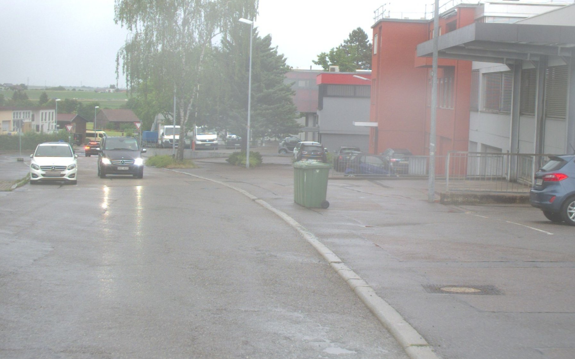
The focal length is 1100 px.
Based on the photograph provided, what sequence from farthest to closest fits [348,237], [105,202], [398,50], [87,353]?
[398,50] > [105,202] > [348,237] > [87,353]

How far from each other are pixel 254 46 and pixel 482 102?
615 inches

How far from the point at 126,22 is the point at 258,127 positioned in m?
10.5

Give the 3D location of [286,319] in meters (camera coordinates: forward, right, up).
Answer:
(9.87, -0.01, -1.25)

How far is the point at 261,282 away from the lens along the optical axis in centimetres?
1234

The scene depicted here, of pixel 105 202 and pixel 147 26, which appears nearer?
pixel 105 202

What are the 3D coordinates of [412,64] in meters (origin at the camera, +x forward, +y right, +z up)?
(70.08, 7.97, 7.28)

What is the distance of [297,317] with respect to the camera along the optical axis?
10087 millimetres

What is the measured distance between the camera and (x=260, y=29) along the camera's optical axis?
64.4m

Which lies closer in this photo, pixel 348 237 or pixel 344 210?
pixel 348 237

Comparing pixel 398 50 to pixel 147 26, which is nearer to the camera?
pixel 147 26

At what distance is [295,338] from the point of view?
8907 millimetres

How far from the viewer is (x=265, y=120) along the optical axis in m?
66.4

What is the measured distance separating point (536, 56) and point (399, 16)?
30.4 m

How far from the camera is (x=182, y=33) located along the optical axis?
66169 millimetres

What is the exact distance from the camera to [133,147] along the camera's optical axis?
49.7 metres

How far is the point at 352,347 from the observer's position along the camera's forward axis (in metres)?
8.62

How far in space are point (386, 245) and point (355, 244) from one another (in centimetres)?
47

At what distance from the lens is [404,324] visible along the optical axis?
30.5ft

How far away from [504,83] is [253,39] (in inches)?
716

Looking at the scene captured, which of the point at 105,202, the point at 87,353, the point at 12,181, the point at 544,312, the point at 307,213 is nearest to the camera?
the point at 87,353

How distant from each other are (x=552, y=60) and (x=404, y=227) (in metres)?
22.3

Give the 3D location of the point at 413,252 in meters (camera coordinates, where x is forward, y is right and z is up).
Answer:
(15.40, 1.77, -1.01)
